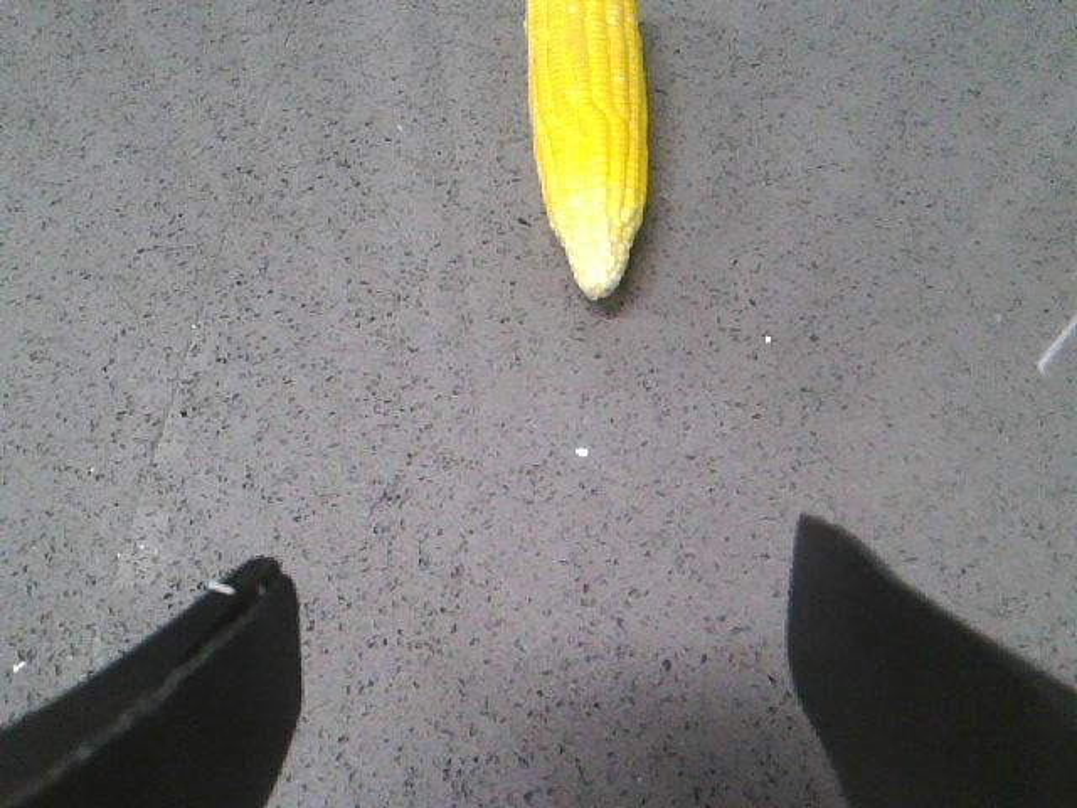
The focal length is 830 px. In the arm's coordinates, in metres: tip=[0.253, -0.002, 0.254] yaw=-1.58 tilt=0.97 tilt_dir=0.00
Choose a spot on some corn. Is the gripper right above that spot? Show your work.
Corn: at (589, 137)
Where the gripper would land: (562, 790)
Gap right in the image ≈ 0.018 m
Gap up in the image ≈ 0.220 m
Image right, in the arm's axes = (cos(yaw), sin(yaw)) = (cos(-1.58), sin(-1.58)) = (-0.009, -1.000)
Image up, in the arm's axes = (-sin(yaw), cos(yaw)) = (1.000, -0.009)
Move = gap right × image right + gap up × image up = 0.018 × (-0.009, -1.000) + 0.220 × (1.000, -0.009) = (0.220, -0.020) m
New position = tip + move = (0.253, -0.002) + (0.220, -0.020) = (0.473, -0.022) m
Length of the move = √(0.220² + (-0.020)²) = 0.221 m
Lined up (within 0.02 m)? 0.221 ≥ 0.02, so no
